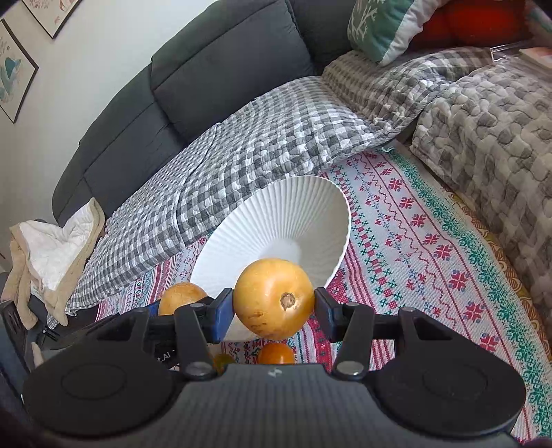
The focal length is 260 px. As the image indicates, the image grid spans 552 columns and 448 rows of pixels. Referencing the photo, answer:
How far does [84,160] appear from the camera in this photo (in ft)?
3.30

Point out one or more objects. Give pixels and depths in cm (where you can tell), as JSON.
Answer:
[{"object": "folded towel", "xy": [52, 248]}, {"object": "plate", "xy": [286, 220], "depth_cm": 31.7}]

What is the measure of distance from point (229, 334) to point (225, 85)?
77.0 cm

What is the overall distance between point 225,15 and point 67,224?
1.30m

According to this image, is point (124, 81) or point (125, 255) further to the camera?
point (124, 81)

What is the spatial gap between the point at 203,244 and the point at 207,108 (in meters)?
0.58

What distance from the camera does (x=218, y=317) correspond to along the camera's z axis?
0.10 meters

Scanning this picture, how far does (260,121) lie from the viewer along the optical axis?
0.55 m

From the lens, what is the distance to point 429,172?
0.815ft

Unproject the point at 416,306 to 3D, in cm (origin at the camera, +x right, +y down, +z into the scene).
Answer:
(11.1, 5.7, 17.3)

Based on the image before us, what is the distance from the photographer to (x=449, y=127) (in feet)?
0.67

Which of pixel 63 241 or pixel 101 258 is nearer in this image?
pixel 101 258

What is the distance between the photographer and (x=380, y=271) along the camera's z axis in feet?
0.67

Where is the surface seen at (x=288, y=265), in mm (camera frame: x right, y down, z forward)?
(8, 17, 137)

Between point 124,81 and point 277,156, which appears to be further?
point 124,81

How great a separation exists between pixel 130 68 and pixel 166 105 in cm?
37.5

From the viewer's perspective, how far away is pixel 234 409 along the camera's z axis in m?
0.04

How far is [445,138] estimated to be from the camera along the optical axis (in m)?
0.21
